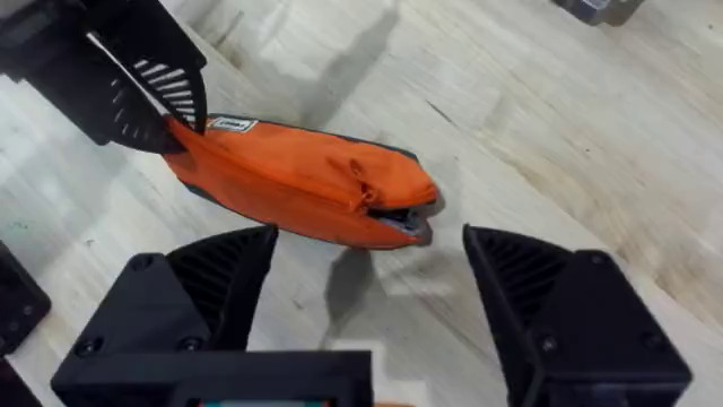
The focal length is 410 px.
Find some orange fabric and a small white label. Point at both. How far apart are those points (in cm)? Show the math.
Orange fabric: at (299, 179), depth ≈ 28.0 cm
Small white label: at (227, 123), depth ≈ 33.8 cm
Difference across the image ≈ 8.4 cm
Depth difference = 33.8 - 28.0 = 5.8 cm
Straight-line distance = sqrt(difference across the image^2 + depth difference^2) = sqrt(8.4^2 + 5.8^2) = 10.2 cm
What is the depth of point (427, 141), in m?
0.363
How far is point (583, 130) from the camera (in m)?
0.344
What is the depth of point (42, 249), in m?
0.407
